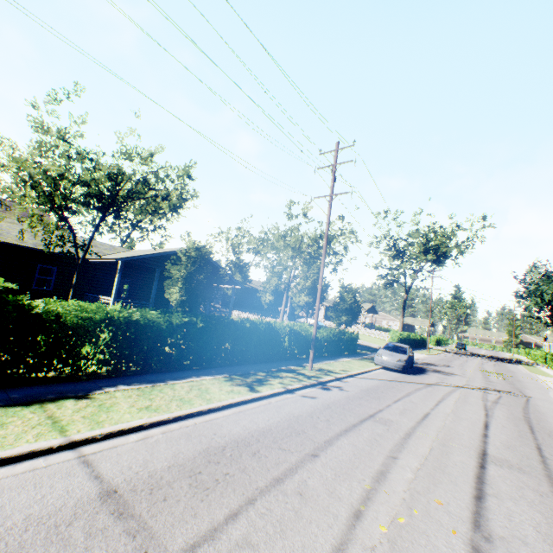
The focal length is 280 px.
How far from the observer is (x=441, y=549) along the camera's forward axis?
3.46 meters

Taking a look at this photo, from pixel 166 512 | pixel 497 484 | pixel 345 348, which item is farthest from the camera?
pixel 345 348

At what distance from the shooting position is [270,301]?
32.3 metres

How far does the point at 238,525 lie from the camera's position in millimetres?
3410

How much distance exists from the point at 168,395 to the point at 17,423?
3.01 m

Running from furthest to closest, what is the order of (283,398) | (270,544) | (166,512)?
(283,398)
(166,512)
(270,544)

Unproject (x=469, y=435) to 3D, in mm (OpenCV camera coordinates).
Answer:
(5391, 4450, 7719)

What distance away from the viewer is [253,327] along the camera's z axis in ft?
44.0

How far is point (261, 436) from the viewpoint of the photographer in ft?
19.4

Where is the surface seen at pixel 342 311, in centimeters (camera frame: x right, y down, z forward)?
(639, 338, 2672)

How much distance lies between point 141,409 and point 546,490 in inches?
328

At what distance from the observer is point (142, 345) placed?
888 cm

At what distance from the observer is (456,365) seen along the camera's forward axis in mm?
25844

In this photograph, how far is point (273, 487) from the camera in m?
4.24

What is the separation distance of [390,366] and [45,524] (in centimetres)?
1709

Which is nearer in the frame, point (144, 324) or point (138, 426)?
point (138, 426)

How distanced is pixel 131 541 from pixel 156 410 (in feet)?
11.2

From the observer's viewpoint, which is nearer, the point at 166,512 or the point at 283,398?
the point at 166,512

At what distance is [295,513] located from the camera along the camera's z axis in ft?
12.3

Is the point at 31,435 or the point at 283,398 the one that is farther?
the point at 283,398

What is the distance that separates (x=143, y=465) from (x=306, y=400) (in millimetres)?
5570

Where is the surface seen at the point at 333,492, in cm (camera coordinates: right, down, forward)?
(88, 338, 431)

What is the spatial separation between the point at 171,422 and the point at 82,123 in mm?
10050
